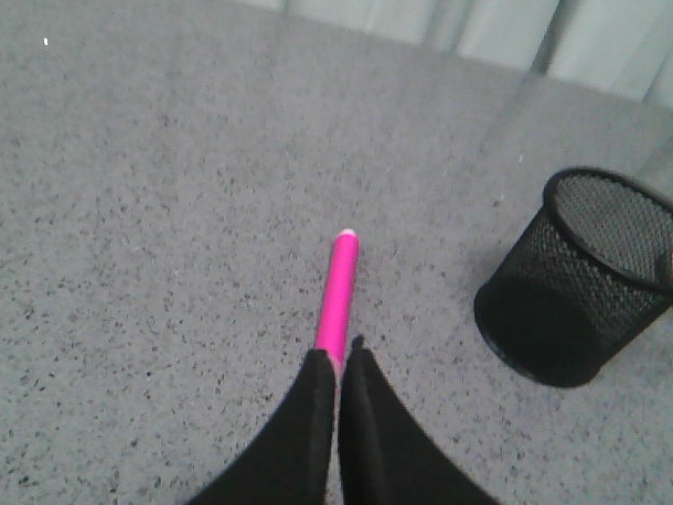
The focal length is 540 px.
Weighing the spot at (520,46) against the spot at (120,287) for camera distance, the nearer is the spot at (120,287).
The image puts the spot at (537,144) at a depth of 506 millimeters.
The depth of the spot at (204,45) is 472 millimeters.
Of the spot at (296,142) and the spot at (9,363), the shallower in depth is the spot at (9,363).
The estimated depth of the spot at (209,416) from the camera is 252 millimeters.
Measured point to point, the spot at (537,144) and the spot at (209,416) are 395 millimeters apart.
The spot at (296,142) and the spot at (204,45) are 143 millimeters apart.
